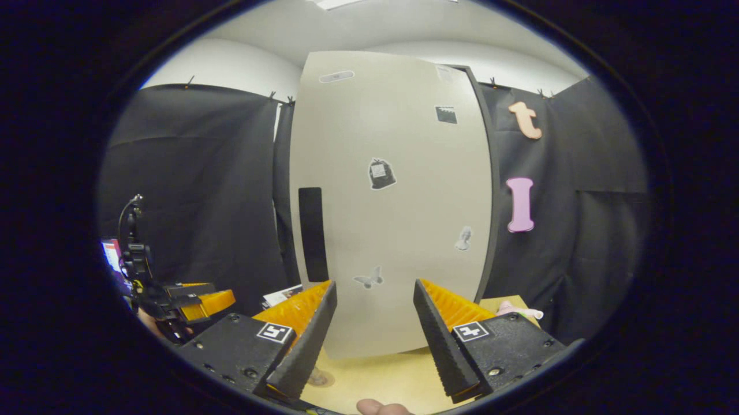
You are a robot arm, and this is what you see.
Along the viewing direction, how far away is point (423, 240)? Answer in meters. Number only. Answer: 0.257
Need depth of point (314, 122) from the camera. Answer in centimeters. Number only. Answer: 24.5
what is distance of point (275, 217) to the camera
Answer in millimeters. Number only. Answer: 938
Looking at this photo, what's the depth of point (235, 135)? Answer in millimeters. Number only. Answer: 680
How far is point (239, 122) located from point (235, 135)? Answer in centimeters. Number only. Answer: 9.0
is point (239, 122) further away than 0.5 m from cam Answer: yes
